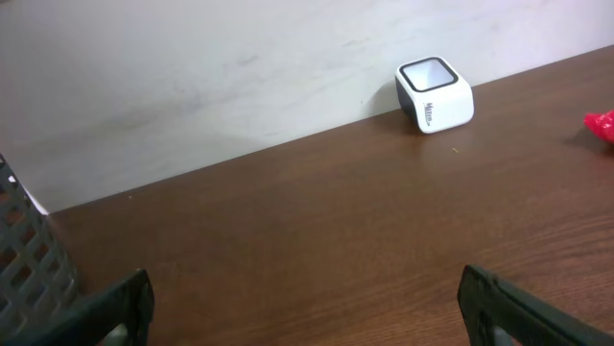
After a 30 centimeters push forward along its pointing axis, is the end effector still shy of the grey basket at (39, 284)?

No

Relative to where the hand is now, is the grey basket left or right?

left

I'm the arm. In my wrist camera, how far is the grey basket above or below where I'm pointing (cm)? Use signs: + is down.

+16.3

